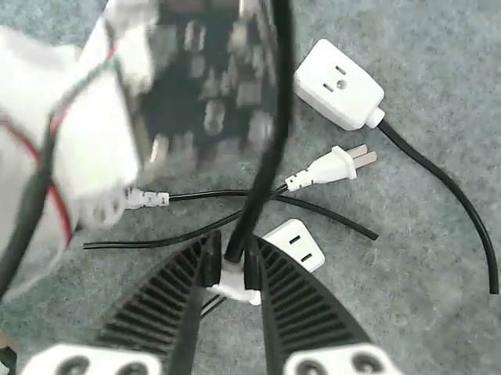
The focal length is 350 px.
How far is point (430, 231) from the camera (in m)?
0.22
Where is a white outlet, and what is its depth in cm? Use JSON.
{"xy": [338, 94], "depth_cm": 19.7}
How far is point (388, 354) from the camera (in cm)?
21.5
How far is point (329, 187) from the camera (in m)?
0.22
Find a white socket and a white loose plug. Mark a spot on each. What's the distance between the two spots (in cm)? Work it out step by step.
White socket: pixel (293, 244), depth ≈ 19.5 cm
White loose plug: pixel (333, 166), depth ≈ 19.7 cm
Difference in the image plane ≈ 4.9 cm
Depth difference = 19.7 - 19.5 = 0.2 cm
Total distance = √(difference in the image plane² + depth difference²) = √(4.9² + 0.2²) = 4.9 cm
